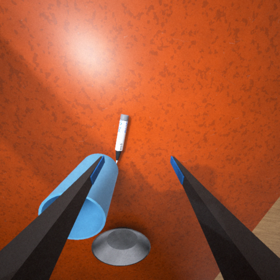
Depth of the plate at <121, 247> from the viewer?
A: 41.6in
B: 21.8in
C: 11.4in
C
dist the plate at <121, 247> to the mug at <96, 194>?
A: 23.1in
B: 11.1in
B
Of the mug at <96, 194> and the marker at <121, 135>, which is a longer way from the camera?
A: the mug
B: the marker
B
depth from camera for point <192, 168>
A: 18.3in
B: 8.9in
B
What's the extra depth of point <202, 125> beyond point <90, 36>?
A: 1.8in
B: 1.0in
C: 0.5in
A
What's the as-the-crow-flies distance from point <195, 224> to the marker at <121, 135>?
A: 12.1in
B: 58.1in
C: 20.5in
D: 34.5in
A
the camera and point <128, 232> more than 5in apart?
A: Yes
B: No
A
